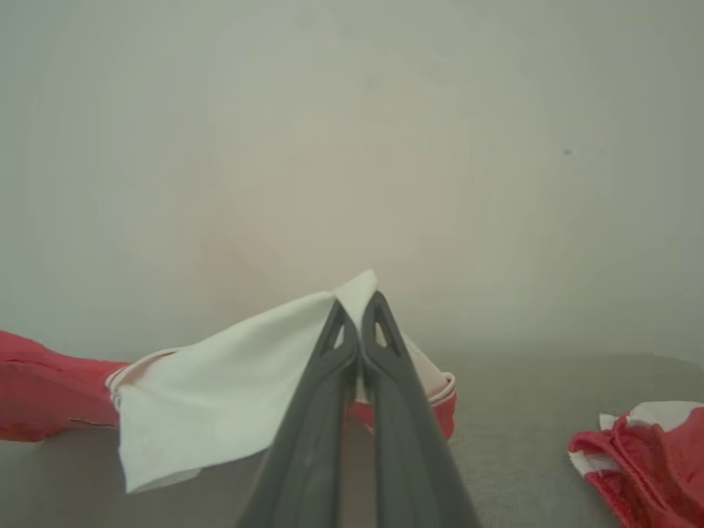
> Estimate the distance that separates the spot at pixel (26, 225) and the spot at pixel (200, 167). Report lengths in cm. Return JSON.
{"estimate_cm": 33.4}
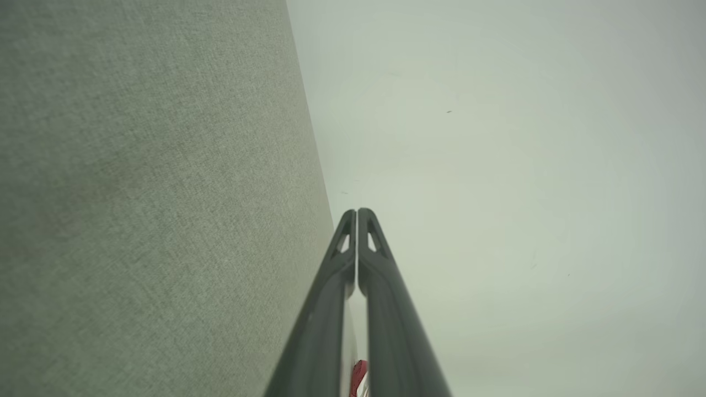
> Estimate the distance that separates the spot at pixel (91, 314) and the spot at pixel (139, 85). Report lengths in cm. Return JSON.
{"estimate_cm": 12.2}
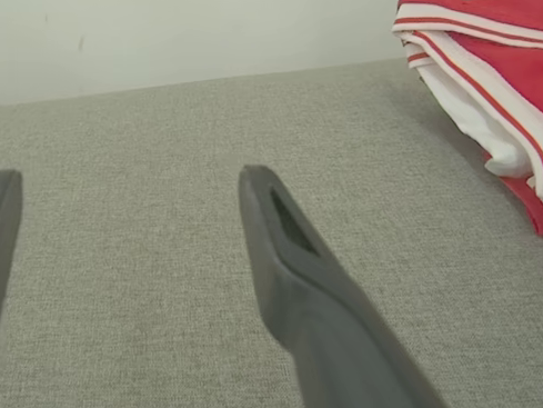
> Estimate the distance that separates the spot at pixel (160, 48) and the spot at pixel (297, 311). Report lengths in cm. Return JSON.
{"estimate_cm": 57.3}
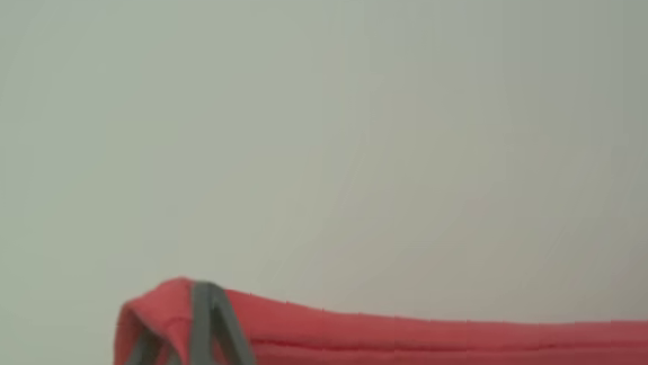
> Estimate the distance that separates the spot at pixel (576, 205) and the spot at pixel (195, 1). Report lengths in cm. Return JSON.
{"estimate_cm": 41.5}
